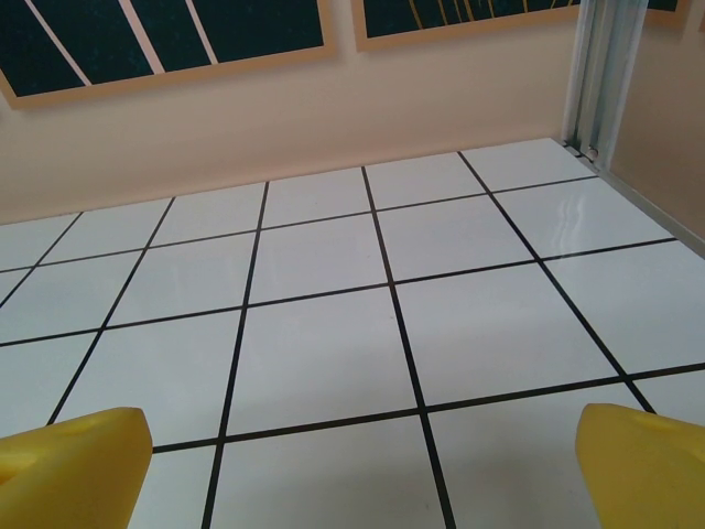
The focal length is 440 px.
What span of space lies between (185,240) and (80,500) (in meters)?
0.33

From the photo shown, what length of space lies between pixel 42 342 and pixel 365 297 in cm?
22.1

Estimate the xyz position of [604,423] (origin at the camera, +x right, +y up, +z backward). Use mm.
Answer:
(49, -30, -83)

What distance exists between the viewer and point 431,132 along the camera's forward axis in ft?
1.56

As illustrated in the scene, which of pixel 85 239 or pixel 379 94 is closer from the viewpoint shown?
pixel 85 239

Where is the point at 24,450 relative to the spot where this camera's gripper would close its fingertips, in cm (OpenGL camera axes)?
(-5.7, 0.4, 2.1)

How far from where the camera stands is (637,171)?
1.353ft

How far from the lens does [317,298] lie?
29.1 centimetres

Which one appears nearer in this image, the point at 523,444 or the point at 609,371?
the point at 523,444

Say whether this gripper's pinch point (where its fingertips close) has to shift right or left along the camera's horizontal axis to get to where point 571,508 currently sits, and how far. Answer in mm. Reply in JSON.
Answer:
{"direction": "right", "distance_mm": 83}

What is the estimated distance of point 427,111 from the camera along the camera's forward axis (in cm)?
46.4

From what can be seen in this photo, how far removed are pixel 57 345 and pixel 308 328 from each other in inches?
6.76

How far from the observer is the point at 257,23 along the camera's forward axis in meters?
0.41

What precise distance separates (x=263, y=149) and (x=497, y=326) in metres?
0.33

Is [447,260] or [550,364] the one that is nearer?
[550,364]

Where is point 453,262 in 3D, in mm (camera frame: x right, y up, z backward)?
(70, 4, -300)

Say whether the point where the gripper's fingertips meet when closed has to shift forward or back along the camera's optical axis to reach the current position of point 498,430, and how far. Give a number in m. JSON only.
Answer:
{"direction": "forward", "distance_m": 0.104}

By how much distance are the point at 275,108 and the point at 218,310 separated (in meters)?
0.25

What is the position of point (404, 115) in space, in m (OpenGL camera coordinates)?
(0.056, 0.164, -0.463)

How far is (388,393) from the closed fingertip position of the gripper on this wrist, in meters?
0.13

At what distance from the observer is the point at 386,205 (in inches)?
14.85

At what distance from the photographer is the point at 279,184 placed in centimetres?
44.3

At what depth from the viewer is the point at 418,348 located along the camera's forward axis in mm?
243

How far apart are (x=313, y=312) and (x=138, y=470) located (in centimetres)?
19.1

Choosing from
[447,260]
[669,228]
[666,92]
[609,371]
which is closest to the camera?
[609,371]

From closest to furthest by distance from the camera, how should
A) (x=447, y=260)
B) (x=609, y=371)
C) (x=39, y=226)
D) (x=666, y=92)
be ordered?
1. (x=609, y=371)
2. (x=447, y=260)
3. (x=666, y=92)
4. (x=39, y=226)

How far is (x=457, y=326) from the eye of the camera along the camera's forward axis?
0.25 m
